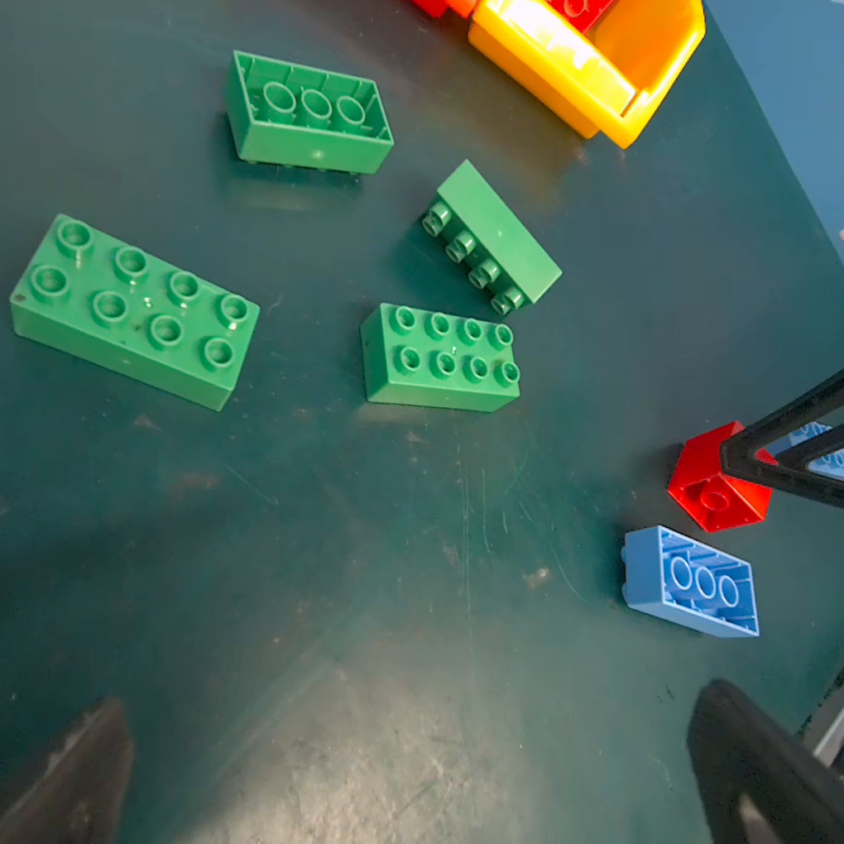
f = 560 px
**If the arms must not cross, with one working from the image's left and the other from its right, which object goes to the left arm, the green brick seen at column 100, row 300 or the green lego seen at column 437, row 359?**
The green brick

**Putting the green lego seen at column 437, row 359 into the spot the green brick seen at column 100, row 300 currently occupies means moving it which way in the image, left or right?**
Left

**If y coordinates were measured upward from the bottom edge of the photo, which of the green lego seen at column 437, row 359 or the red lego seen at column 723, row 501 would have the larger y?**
The green lego

